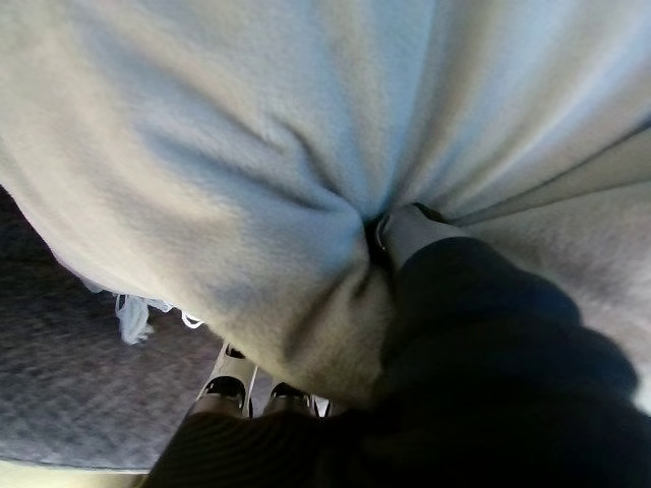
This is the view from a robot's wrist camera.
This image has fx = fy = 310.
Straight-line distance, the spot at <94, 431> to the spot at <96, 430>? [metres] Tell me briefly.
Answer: The distance of the spot at <94, 431> from the spot at <96, 430> is about 0.001 metres.
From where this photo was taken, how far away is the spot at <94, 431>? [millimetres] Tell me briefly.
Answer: The camera is separated from the spot at <94, 431> by 185 millimetres.
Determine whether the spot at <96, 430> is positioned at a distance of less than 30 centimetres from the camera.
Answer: yes
